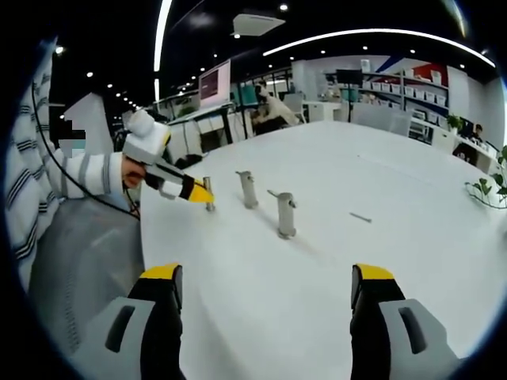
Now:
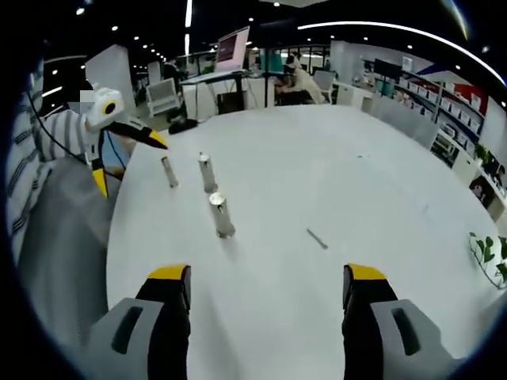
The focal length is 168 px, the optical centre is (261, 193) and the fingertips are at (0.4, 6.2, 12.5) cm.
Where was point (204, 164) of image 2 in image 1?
[247, 178]
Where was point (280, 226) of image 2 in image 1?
[329, 217]
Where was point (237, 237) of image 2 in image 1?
[301, 236]
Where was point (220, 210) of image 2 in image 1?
[292, 205]
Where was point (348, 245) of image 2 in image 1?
[384, 216]
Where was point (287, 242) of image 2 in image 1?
[341, 226]
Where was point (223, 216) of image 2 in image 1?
[290, 213]
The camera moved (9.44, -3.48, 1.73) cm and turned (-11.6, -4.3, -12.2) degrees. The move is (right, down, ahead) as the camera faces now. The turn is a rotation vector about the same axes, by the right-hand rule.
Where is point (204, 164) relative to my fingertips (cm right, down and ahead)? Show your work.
Same point in image 1: (247, 178)
Lens distortion: small
Without the rotation = (247, 178) rotated by (11.6, 4.3, 12.2) degrees = (267, 142)
Disparity in x = 267 − 204 = 63 px
Pixels from centre = 267 − 261 = 6 px
Depth = (focal length × move right − pixels from centre × move ahead) / disparity = (168 × 9.44 − 6 × 1.73) / 63 = (1585.92 − 10.38) / 63 = 1575.54 / 63 = 25.0 cm
Right of the camera ≈ -9.0 cm
Down from the camera ≈ -4.5 cm
From the fingertips = (right, down, depth) − fingertips = (-9.0, -4.5, 25.0) − (0.4, 6.2, 12.5) = (-9.4, -10.7, 12.5) cm
Between the fingers? no
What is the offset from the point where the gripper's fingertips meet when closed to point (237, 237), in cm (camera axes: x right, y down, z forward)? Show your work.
Same point in image 1: (301, 236)
Lens distortion: small
Without the rotation = (301, 236) rotated by (11.6, 4.3, 12.2) degrees = (307, 210)
Disparity in x = 307 − 237 = 70 px
Pixels from centre = 307 − 261 = 46 px
Depth = (focal length × move right − pixels from centre × move ahead) / disparity = (168 × 9.44 − 46 × 1.73) / 70 = (1585.92 − 79.58) / 70 = 1506.34 / 70 = 21.5 cm
Right of the camera ≈ -3.3 cm
Down from the camera ≈ 6.0 cm
From the fingertips = (right, down, depth) − fingertips = (-3.3, 6.0, 21.5) − (0.4, 6.2, 12.5) = (-3.7, -0.2, 9.0) cm
Between the fingers? no
